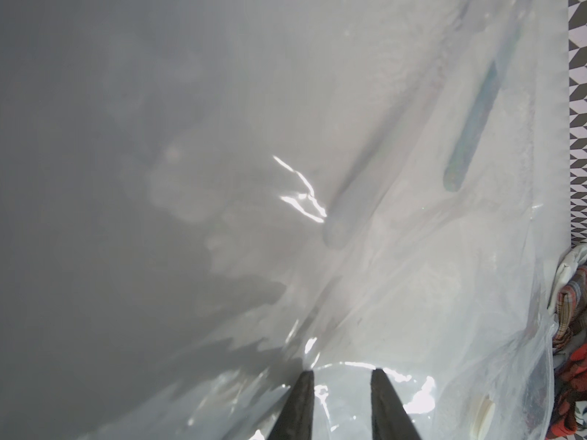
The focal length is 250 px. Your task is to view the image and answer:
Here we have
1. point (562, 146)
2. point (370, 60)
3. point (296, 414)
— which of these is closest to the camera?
point (296, 414)

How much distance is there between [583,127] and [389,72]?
0.40m

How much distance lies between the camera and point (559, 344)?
43.7 centimetres

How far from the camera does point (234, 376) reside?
0.09m

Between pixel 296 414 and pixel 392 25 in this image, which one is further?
pixel 392 25

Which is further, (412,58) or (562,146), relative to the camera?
(562,146)

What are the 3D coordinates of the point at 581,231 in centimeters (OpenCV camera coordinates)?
(64.3, 2.4, 49.3)

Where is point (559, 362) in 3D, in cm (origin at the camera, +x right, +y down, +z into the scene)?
(53.2, 26.7, 44.0)

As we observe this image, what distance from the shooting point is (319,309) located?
0.10 metres

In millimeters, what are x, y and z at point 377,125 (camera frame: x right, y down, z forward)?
(34, -35, 96)

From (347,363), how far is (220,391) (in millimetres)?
62

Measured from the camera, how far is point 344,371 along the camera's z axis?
116 mm

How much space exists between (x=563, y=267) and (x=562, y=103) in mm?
365

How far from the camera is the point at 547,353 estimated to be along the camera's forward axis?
0.42 metres

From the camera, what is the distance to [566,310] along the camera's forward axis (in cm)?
43.4

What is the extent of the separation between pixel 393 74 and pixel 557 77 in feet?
1.02

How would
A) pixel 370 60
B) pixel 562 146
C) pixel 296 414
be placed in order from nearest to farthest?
pixel 296 414 → pixel 370 60 → pixel 562 146

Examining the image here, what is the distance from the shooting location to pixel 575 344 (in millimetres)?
440

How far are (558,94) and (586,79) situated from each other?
0.078 ft

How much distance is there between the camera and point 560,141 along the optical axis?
316 mm

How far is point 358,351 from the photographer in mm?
122
